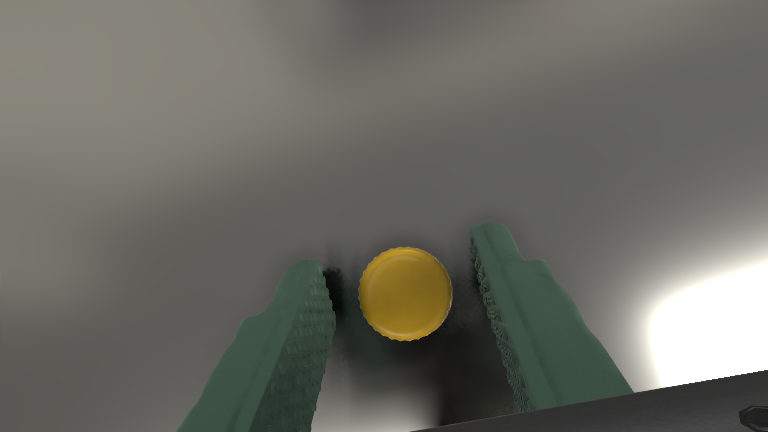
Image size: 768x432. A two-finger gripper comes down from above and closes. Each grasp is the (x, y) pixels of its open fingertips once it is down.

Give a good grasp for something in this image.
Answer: [[393, 217], [419, 370]]

